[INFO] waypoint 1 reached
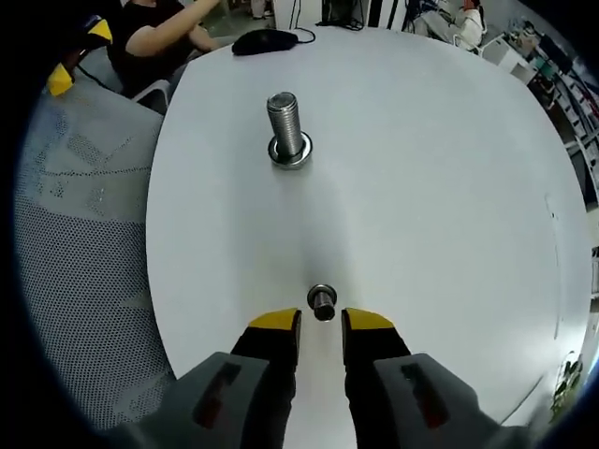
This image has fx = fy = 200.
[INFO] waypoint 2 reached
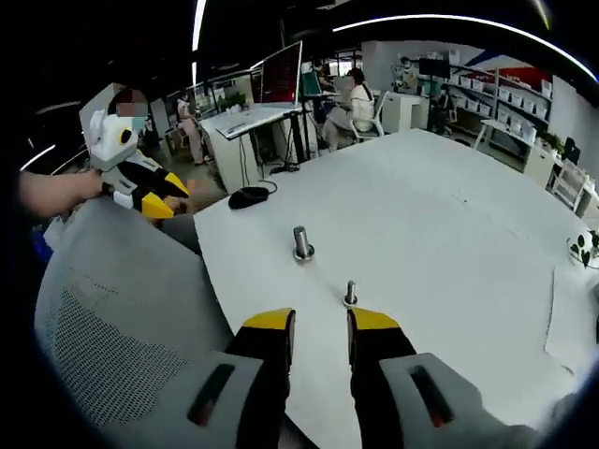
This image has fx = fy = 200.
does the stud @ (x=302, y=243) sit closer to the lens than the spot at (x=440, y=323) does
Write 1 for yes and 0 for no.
0
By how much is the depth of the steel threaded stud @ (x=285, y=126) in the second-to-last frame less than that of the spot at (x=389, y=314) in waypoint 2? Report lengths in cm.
12.7 centimetres
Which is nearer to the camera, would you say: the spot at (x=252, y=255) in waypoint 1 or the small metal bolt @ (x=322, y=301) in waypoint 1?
the small metal bolt @ (x=322, y=301) in waypoint 1
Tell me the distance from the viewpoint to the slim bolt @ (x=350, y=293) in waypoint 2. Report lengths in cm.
26.5 centimetres
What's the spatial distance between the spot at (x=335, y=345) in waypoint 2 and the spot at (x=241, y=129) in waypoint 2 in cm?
61.1 centimetres
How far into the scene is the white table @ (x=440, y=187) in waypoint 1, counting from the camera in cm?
16.5 centimetres
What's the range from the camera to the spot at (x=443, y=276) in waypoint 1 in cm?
14.5 centimetres
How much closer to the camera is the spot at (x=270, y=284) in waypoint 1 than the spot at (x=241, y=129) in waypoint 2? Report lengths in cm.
39.4 centimetres
